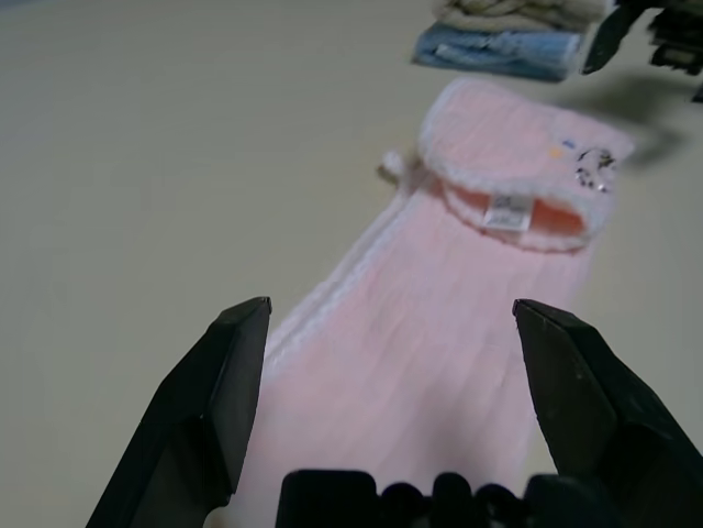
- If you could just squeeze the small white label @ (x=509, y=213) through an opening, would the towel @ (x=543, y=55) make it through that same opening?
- No
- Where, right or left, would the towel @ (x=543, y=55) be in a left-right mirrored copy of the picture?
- Left
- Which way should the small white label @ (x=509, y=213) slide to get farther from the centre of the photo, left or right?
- Right
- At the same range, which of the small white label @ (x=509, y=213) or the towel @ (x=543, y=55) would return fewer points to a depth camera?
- The small white label
